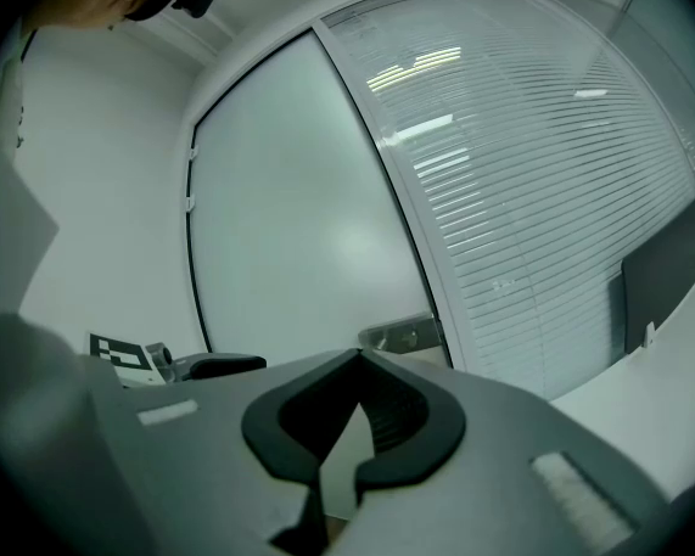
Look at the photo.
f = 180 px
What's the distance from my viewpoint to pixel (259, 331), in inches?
21 inches
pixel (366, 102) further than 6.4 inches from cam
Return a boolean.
True
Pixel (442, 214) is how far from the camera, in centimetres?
31 centimetres
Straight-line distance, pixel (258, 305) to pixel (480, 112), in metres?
0.77 metres
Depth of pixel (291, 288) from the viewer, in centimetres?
47 centimetres
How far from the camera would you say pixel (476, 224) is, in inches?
12 inches
